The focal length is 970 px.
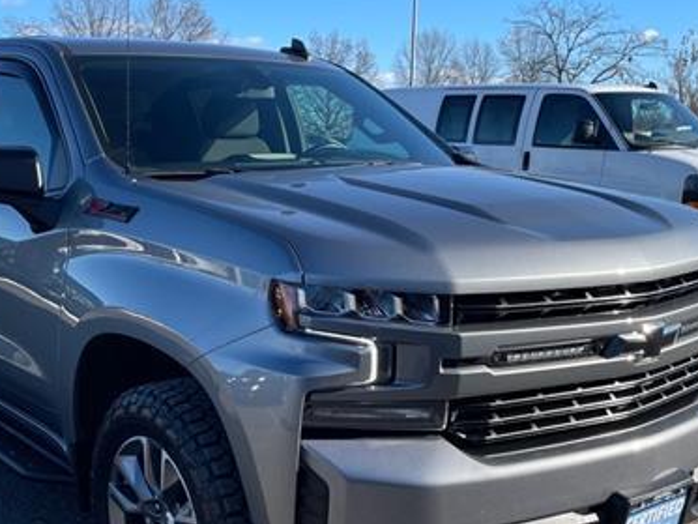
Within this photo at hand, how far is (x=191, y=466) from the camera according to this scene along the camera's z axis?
2.56 m

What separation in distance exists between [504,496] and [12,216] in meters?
2.13

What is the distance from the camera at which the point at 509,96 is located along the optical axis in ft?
36.5

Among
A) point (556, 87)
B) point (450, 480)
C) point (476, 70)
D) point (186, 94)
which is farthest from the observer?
point (476, 70)

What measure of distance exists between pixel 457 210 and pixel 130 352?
44.7 inches

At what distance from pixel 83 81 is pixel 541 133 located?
7.83 meters

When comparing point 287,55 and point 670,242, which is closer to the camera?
point 670,242

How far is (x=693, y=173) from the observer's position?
9512 millimetres

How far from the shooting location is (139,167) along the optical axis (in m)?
3.27

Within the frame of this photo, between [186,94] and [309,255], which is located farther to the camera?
[186,94]

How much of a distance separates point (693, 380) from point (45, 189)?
87.7 inches

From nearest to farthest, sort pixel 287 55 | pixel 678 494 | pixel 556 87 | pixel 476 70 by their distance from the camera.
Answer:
pixel 678 494, pixel 287 55, pixel 556 87, pixel 476 70

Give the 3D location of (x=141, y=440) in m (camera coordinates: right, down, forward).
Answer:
(-0.62, 0.53, 2.85)

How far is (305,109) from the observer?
408 cm

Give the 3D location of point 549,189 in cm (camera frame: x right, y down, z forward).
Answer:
(65, -23, 327)

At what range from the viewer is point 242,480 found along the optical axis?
248 cm

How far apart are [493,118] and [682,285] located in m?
8.46

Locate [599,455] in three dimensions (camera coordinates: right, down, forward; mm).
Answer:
(642, 499, 2539)

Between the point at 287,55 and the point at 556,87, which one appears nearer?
the point at 287,55

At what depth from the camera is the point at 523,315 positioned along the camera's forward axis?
2492 millimetres

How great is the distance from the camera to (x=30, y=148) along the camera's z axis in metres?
3.23

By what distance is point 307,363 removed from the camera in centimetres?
234

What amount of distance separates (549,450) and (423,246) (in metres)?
0.61
